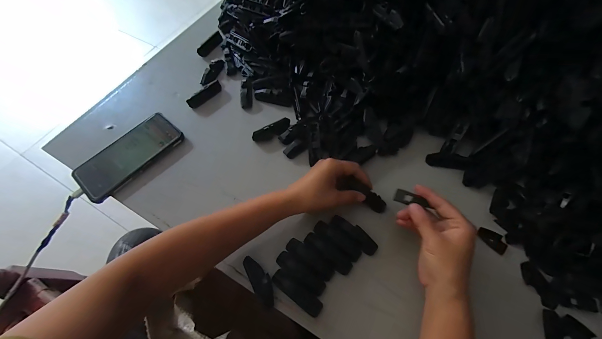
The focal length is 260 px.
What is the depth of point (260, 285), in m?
0.329
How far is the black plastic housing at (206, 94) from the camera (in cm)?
48.7
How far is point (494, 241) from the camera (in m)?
0.360
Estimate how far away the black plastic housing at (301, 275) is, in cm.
34.4
